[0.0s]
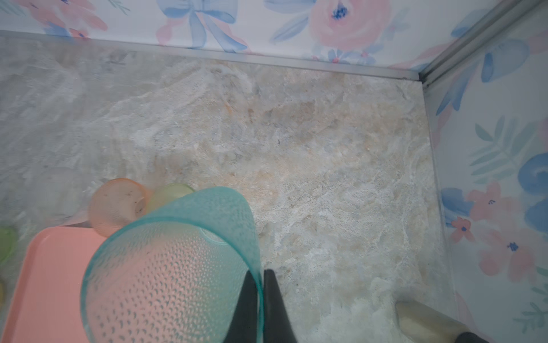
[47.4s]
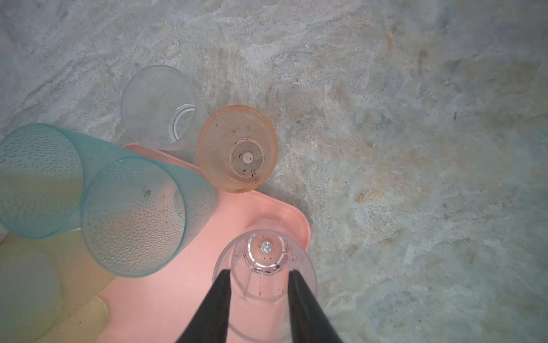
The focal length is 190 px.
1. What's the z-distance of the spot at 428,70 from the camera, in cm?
23.9
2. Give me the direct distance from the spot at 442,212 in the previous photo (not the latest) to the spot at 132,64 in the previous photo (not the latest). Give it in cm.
70.2
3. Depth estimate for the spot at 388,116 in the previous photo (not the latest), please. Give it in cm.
39.6
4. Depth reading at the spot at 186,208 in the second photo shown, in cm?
13.3
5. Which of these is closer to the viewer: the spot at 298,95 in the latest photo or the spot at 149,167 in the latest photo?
spot at 149,167 in the latest photo
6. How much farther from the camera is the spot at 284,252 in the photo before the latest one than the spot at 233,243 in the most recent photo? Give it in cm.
17.4
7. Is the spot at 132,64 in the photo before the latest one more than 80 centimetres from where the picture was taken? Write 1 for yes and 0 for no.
0
